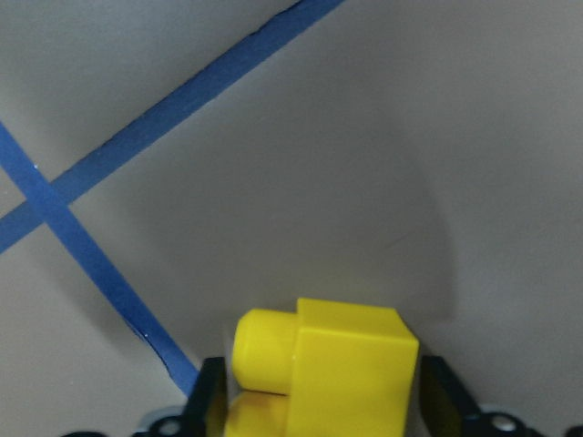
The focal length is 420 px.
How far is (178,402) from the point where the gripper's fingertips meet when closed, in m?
0.059

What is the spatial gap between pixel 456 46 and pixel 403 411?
124 mm

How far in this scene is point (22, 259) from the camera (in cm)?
15.4

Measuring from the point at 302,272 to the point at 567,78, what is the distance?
0.118 metres

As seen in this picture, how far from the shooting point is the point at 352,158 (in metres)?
0.152

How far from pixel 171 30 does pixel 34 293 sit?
10.8 cm

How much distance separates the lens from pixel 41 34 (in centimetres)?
14.3

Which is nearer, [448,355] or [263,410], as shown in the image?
[263,410]

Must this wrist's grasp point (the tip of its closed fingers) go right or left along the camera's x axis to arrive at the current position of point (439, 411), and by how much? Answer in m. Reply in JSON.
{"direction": "right", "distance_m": 0.032}

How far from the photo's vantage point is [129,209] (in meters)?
0.153

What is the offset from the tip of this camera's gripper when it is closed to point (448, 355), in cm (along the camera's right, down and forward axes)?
(4.8, -0.5, 0.4)

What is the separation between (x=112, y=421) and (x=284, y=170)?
11.8cm

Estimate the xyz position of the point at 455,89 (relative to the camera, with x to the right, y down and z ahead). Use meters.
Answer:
(0.057, -0.046, 0.149)

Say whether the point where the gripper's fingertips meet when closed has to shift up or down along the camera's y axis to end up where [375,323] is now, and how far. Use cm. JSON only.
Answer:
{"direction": "up", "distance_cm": 2.3}

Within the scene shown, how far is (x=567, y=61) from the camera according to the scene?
0.488 ft

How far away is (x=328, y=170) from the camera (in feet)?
0.500

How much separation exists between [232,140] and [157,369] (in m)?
0.091

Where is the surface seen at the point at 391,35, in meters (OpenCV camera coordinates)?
(0.034, -0.064, 0.146)

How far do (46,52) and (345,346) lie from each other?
0.458 feet

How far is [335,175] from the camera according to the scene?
0.153 m

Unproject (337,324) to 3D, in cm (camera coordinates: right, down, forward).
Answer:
(1.4, 3.4, 13.6)

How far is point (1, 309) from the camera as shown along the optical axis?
15.6cm

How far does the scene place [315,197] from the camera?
6.05 inches
